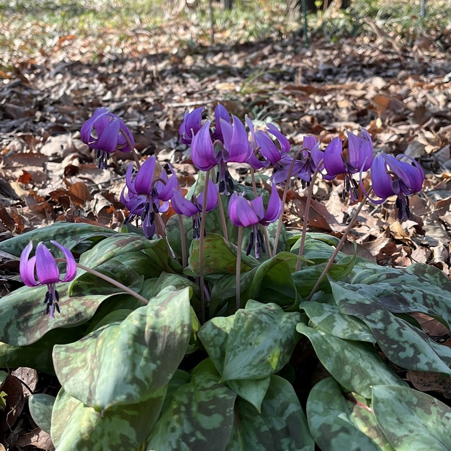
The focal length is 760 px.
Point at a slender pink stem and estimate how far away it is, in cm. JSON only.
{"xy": [201, 247], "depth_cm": 55.3}
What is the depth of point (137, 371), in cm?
45.8
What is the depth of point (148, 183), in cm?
52.5
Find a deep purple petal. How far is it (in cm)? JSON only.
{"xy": [203, 149], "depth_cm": 47.5}
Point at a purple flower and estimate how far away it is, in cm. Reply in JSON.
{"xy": [147, 194], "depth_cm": 53.2}
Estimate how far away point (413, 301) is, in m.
0.579
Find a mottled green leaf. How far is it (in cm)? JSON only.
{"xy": [128, 353], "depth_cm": 46.3}
